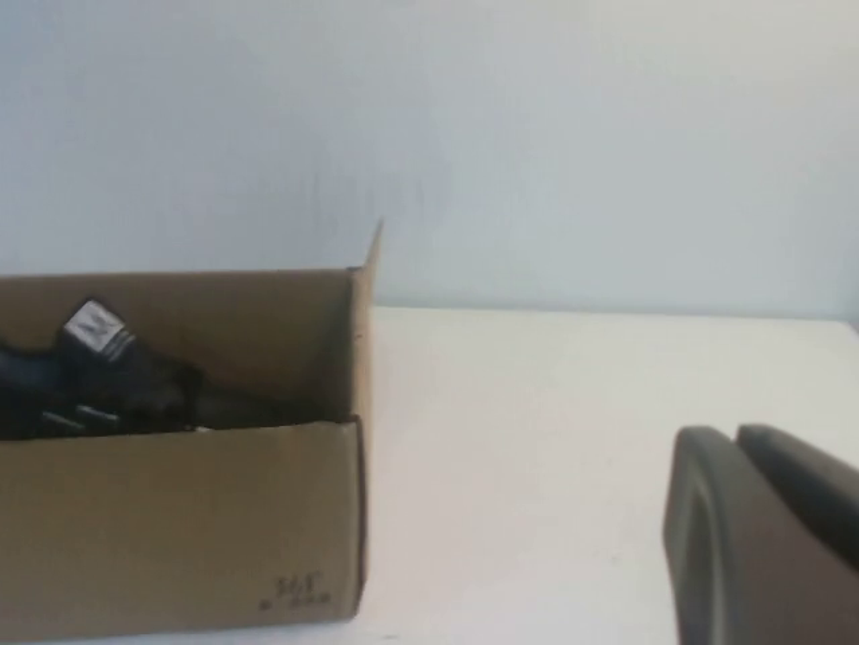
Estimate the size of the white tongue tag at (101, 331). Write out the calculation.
Real size ≈ 3.7 cm
Opposite edges: (77, 313), (124, 348)
Size in the image = √((124 − 77)² + (348 − 313)²) = 59 px
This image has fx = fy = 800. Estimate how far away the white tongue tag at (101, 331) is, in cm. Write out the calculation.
Depth = focal length × real size / size in the image = 800 × 3.7 / 59 = 50.2 cm
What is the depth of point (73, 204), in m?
0.80
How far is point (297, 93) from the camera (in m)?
0.73
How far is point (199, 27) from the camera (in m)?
0.71
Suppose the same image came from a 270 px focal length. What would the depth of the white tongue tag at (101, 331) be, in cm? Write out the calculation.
Depth = focal length × real size / size in the image = 270 × 3.7 / 59 = 16.9 cm
